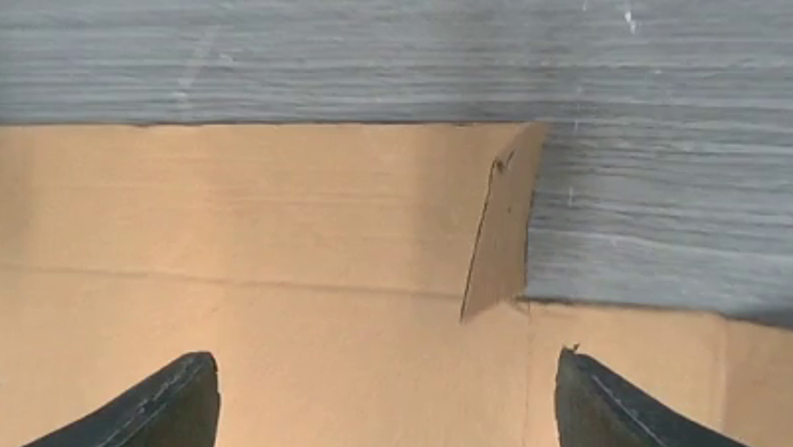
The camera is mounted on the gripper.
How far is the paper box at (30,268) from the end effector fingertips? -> 9.2 inches
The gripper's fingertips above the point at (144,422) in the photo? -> yes
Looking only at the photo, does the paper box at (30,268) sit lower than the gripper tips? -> no
